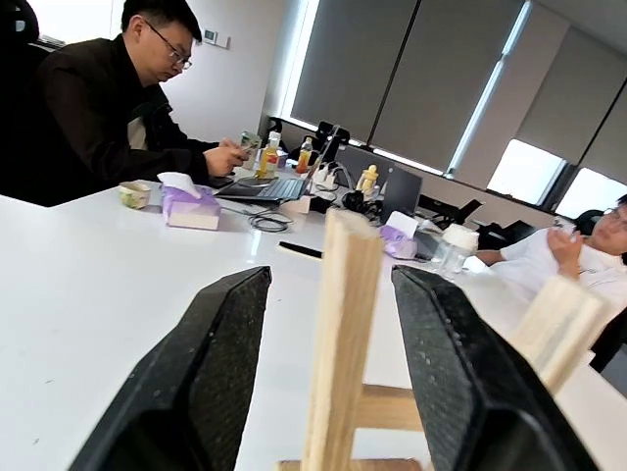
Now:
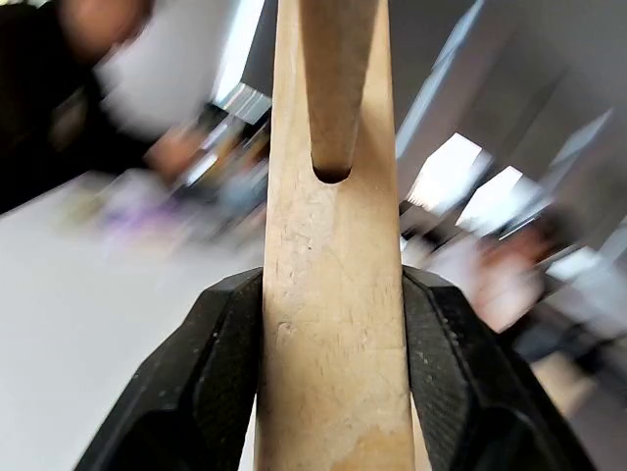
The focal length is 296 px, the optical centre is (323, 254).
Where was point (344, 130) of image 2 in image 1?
moved
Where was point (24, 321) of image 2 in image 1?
[75, 263]
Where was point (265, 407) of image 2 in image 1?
on the gripper
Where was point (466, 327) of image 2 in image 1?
on the gripper
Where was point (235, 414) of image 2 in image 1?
on the gripper
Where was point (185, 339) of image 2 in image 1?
on the gripper
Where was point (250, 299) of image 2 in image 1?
on the gripper
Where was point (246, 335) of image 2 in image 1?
on the gripper
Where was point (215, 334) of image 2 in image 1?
on the gripper
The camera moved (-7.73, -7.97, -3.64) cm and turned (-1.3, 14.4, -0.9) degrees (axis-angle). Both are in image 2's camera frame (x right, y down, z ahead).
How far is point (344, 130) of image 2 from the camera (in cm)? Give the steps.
In image 1: it moved, so can't triangulate
Depth ≈ 6.8 cm
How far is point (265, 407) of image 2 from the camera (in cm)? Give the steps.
In image 1: it moves with the camera, so can't triangulate
Depth ≈ 7.8 cm
